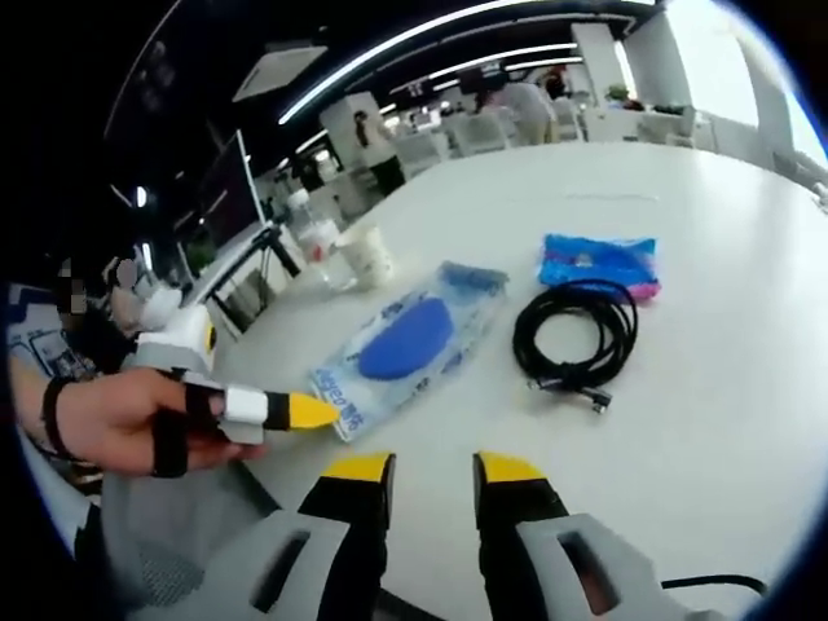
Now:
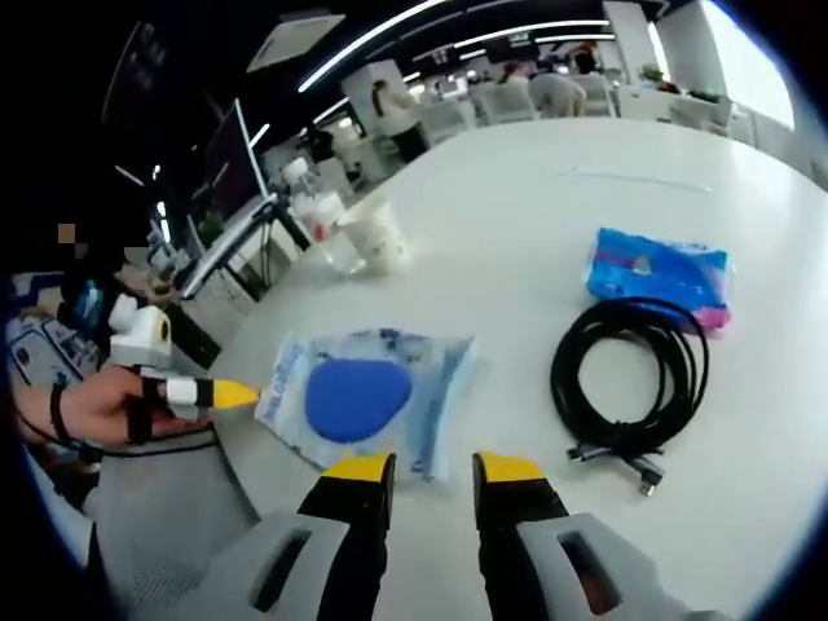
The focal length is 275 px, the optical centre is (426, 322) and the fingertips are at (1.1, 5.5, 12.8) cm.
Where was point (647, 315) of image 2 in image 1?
[589, 294]
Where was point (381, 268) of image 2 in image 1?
[370, 283]
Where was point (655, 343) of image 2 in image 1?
[595, 313]
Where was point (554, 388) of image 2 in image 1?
[516, 351]
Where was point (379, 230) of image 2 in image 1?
[371, 250]
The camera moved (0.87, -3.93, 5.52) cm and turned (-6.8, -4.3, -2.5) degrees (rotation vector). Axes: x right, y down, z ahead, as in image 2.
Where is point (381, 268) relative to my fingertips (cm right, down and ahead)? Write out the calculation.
Match in image 1: (370, 283)
Lens distortion: small
Without the rotation = (370, 283) rotated by (6.8, 4.3, 2.5) degrees = (393, 248)
Disparity in y = 248 - 268 = -20 px
Pixels from centre = 248 - 322 = -74 px
Depth = (focal length * move down - pixels from centre * move ahead) / disparity = (275 * (-3.93) - (-74) * 5.52) / (-20) = (-1080.75 - (-408.48)) / (-20) = -672.27 / (-20) = 33.6 cm
Right of the camera ~ -5.7 cm
Down from the camera ~ -6.8 cm
From the fingertips = (right, down, depth) - fingertips = (-5.7, -6.8, 33.6) - (1.1, 5.5, 12.8) = (-6.8, -12.3, 20.8) cm
Is that point where the fingertips would close? no
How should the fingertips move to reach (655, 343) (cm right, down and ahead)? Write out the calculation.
Match in image 1: (595, 313)
Lens distortion: too large to triangulate
Depth by eye ~ 13.6 cm
Right of the camera ~ 15.3 cm
Down from the camera ~ 1.4 cm
From the fingertips = (right, down, depth) - fingertips = (15.3, 1.4, 13.6) - (1.1, 5.5, 12.8) = (14.2, -4.1, 0.8) cm
Is that point where the fingertips would close? no
